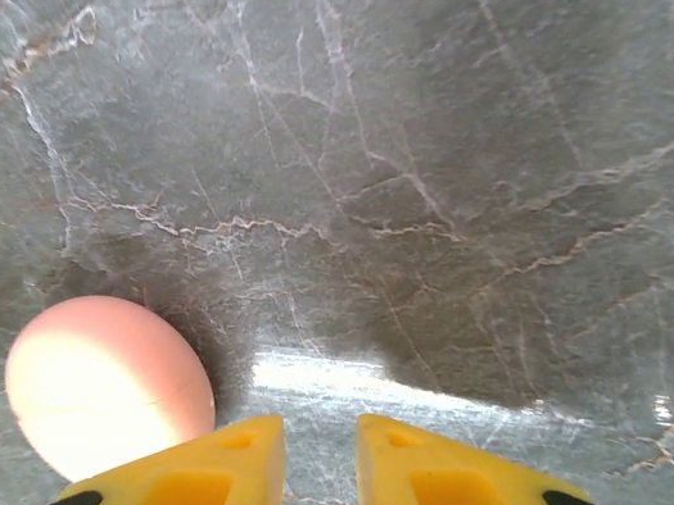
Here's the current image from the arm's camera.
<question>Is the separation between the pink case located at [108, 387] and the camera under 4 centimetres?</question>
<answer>No.</answer>
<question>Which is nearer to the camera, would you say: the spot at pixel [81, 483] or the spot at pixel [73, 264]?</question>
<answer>The spot at pixel [81, 483].</answer>
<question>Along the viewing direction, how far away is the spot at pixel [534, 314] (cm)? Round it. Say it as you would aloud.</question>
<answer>Nine centimetres.</answer>
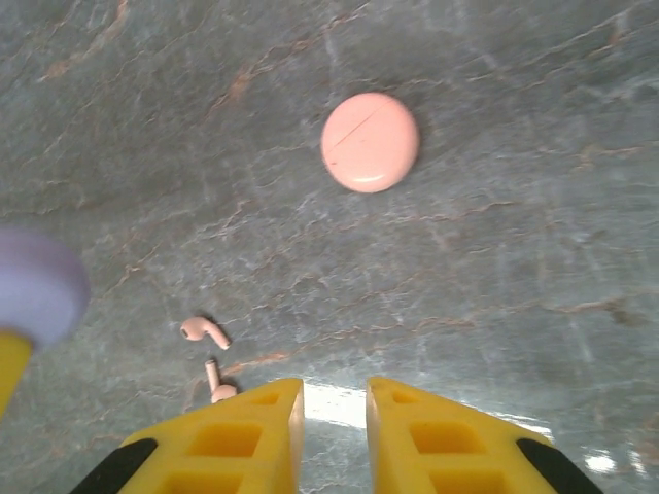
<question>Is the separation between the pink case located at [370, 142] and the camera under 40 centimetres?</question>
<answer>Yes.</answer>
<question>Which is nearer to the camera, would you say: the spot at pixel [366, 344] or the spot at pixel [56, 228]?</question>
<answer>The spot at pixel [366, 344].</answer>
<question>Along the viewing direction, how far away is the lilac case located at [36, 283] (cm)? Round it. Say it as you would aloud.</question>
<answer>Twelve centimetres.</answer>
